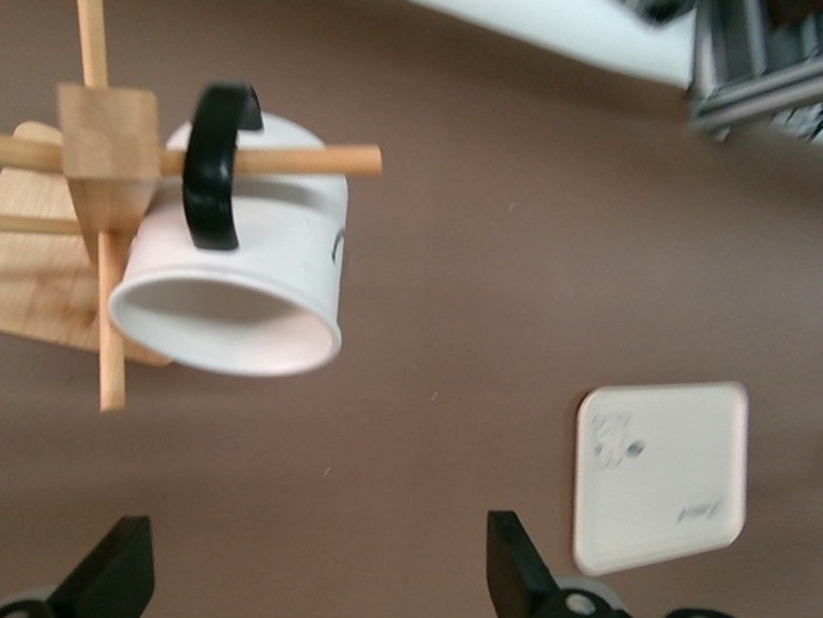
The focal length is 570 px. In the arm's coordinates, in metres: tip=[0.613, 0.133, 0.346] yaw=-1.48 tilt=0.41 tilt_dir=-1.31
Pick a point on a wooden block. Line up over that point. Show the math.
Wooden block: at (30, 286)
Spot straight below the gripper: (185, 379)
Gap right in the picture: about -0.115 m
Gap up in the picture: about 0.081 m
Picture right, in the arm's axes = (cos(yaw), sin(yaw)) = (cos(-1.48), sin(-1.48)) = (0.091, -0.996)
Picture up, in the arm's axes = (-sin(yaw), cos(yaw)) = (0.996, 0.091)
Move = gap right * picture right + gap up * picture up = -0.115 * (0.091, -0.996) + 0.081 * (0.996, 0.091) = (0.070, 0.122) m
Goal = tip + move = (0.613, 0.133) + (0.070, 0.122) = (0.683, 0.255) m
Length of the move = sqrt(0.070^2 + 0.122^2) = 0.141 m
Lined up to begin with (within 0.02 m)? 0.141 >= 0.02, so no
